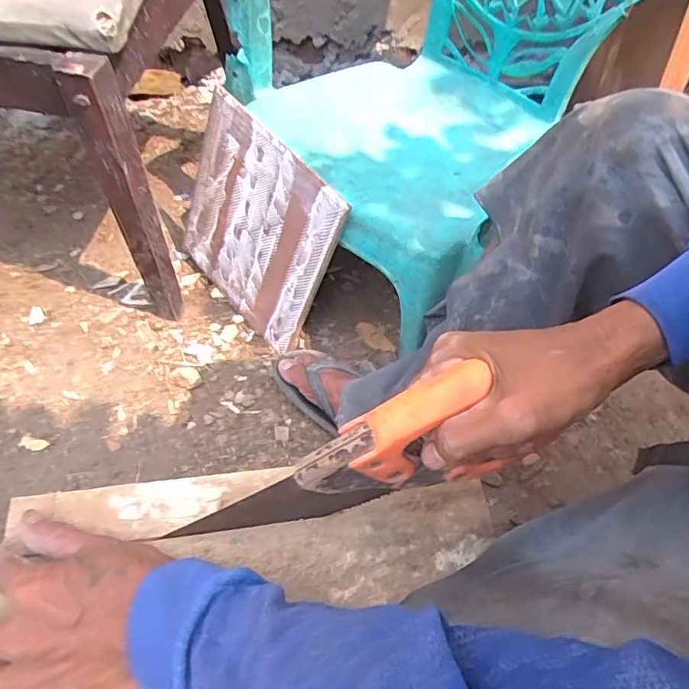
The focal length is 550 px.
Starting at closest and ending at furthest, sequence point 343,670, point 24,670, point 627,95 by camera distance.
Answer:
1. point 343,670
2. point 24,670
3. point 627,95

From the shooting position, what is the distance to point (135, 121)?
1069mm

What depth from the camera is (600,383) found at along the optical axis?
29.7 centimetres

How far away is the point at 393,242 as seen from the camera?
0.658 m

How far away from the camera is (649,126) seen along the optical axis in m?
0.425

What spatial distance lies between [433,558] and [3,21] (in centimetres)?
63.3

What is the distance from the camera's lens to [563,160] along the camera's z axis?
0.486 metres

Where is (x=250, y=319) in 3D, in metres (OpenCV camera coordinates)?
(-0.145, -0.039, 0.854)

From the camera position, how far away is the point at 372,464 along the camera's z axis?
33.7 cm

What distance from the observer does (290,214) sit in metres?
0.722

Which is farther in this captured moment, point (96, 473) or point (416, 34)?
point (416, 34)

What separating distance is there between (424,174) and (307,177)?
0.174 m

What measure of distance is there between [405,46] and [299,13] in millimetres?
258

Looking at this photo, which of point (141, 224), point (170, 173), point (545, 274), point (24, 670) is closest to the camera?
point (24, 670)

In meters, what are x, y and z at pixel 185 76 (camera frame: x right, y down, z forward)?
(-0.341, -0.579, 1.166)

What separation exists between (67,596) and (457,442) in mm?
245

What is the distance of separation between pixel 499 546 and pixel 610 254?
27.3 cm

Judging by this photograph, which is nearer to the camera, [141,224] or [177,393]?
[141,224]

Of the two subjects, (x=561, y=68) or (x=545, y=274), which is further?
(x=561, y=68)

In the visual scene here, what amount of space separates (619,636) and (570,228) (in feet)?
1.099

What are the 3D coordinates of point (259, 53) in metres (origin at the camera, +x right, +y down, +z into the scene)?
(-0.119, -0.408, 0.754)

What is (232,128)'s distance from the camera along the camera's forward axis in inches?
29.35

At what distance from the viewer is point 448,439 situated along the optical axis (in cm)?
30.3
